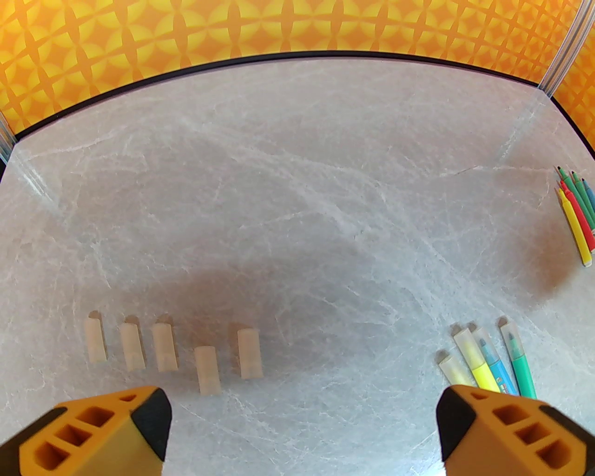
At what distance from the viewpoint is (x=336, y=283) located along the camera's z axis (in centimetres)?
24.8

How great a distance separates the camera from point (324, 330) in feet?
0.759

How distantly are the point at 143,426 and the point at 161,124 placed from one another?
33.8cm

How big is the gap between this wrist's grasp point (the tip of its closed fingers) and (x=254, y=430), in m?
0.135

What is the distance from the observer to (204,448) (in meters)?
0.185

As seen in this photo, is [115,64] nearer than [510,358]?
No

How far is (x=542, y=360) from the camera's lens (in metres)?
0.222

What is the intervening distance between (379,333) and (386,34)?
461 mm

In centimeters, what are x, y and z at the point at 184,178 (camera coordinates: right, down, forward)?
(-10.8, -7.0, 28.5)

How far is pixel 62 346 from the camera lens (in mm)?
204

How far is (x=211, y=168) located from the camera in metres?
0.291

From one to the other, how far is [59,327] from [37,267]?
0.077 m

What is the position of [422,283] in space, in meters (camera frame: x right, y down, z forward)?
(0.108, 0.029, 0.252)

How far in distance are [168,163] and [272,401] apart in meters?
0.244

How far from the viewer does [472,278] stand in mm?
256

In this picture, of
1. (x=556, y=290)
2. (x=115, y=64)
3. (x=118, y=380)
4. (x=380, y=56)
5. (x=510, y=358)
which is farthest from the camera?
(x=380, y=56)

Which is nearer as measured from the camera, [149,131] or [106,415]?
[106,415]

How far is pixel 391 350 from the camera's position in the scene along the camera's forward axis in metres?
0.227

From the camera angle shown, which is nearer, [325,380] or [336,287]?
[325,380]

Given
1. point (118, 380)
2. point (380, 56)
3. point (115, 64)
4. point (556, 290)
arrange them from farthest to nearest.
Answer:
point (380, 56), point (115, 64), point (556, 290), point (118, 380)

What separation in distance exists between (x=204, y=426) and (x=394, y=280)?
0.191 m

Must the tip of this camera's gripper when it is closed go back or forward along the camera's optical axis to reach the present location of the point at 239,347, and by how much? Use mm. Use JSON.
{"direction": "forward", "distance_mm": 128}

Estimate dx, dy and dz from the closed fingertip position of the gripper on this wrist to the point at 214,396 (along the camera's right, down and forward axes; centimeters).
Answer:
(-5.5, 6.1, 11.2)

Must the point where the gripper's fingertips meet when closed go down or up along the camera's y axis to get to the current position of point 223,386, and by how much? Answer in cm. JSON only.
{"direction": "down", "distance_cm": 5.3}

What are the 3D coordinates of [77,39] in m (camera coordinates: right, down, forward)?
(-0.308, -0.296, 0.261)

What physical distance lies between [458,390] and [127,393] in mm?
102

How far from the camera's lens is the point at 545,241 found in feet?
0.929
